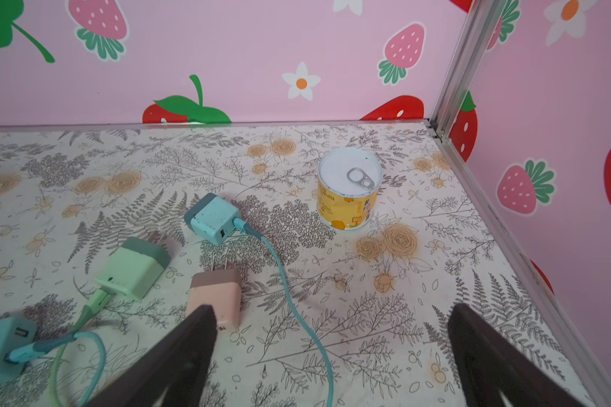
In top-left-origin pixel coordinates, is the y of the pink charger located at 215,289 minus the y of the yellow can located at 350,174 negative or positive?
positive

Coming at the pink charger located at 215,289 from the same side as the yellow can located at 350,174: is that the left or right in the camera image?
right

To tow the pink charger located at 215,289 farther from the yellow can located at 350,174, which way should the robot drag it, right or left?
left

